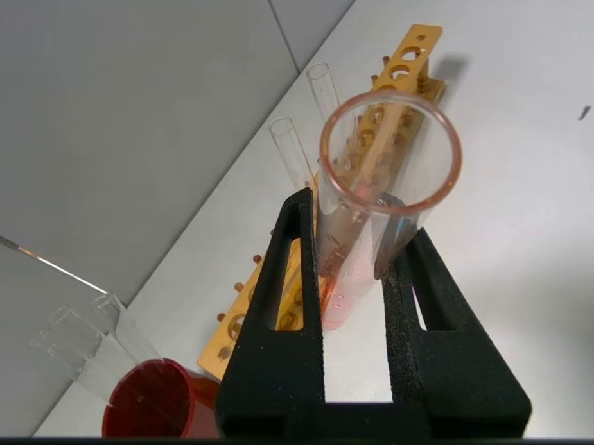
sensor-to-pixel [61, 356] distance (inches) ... 17.2
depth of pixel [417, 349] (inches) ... 3.0
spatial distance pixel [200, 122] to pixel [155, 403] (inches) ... 12.2
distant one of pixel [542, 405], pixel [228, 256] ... pixel [228, 256]
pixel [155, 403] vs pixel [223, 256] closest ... pixel [155, 403]
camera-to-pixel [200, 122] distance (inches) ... 19.7
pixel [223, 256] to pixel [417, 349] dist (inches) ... 17.0
